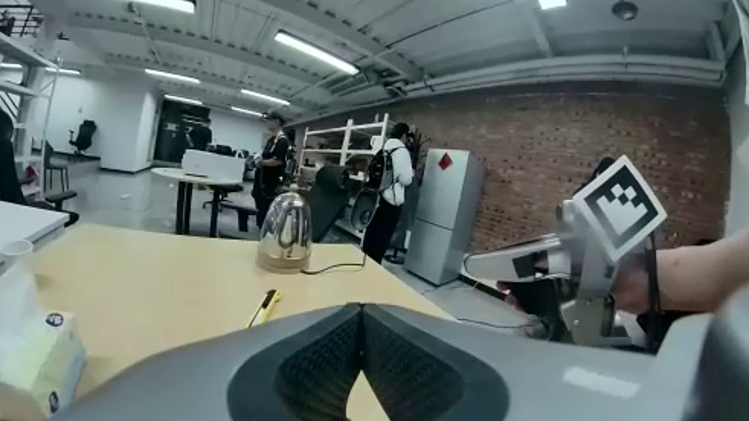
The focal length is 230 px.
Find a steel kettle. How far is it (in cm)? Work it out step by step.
Position in the image: (287, 234)
Edges: (261, 228), (310, 228)
Size in pixels = 310 - 261 = 49 px
Actual size ~ 13.5 cm
Depth = focal length * actual size / size in pixels = 230 * 13.5 / 49 = 63.4 cm
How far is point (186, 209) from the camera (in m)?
2.313
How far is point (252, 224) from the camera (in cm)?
338.1
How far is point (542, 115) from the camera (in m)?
2.113
